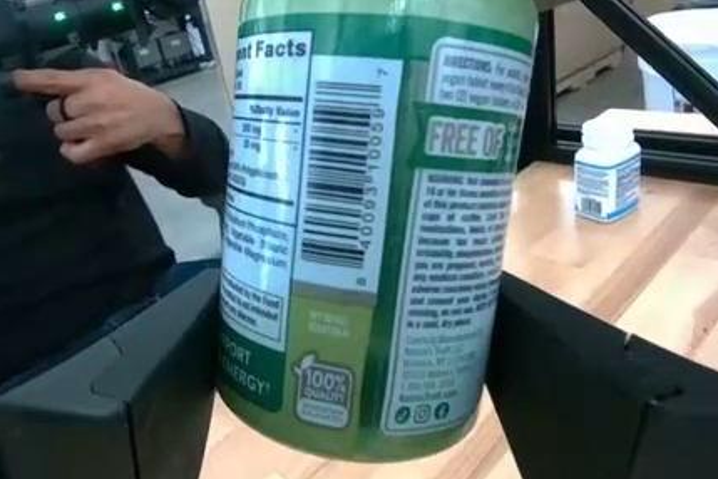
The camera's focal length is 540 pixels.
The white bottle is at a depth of 0.453 metres.
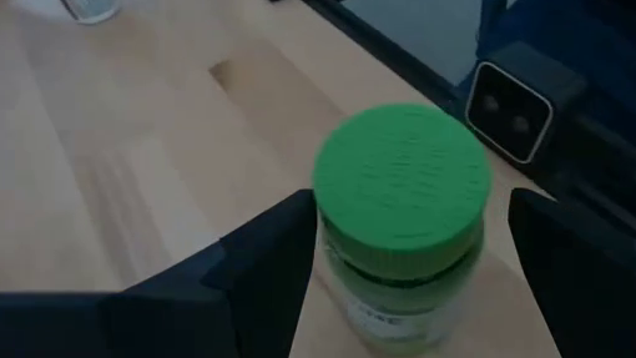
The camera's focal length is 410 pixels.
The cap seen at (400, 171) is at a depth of 0.091 metres.
